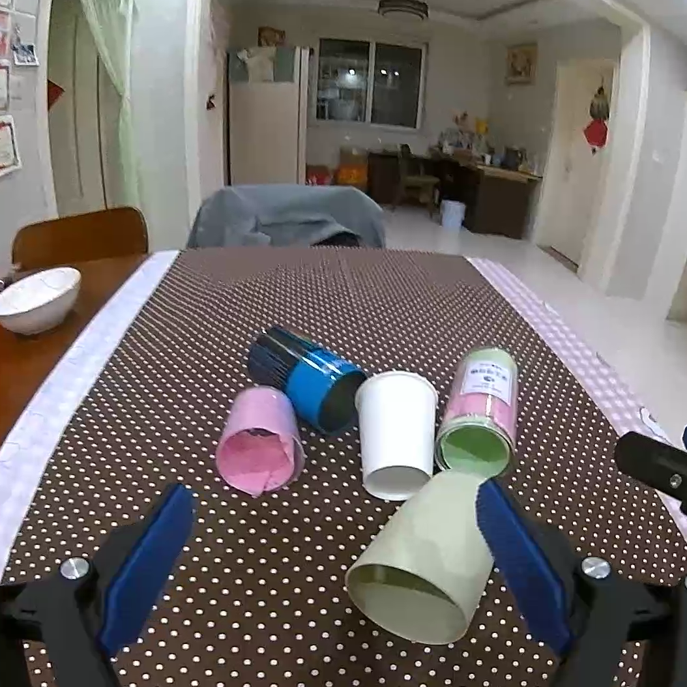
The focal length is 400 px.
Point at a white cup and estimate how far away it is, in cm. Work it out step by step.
Pixel: (395, 433)
Opposite edges: (396, 370), (396, 500)
Apparent size = 500 − 370 = 130 px
Actual size ≈ 10.6 cm
Distance = focal length × actual size ÷ apparent size = 400 × 10.6 ÷ 130 = 32.6 cm
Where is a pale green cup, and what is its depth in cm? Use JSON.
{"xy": [421, 567], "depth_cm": 19.5}
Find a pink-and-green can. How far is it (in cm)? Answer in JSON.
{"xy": [480, 417], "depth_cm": 29.9}
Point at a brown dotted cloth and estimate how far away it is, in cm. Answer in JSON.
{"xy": [264, 593], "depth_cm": 23.6}
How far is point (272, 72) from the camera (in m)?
2.861
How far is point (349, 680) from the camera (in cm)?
18.9
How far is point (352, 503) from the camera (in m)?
0.303
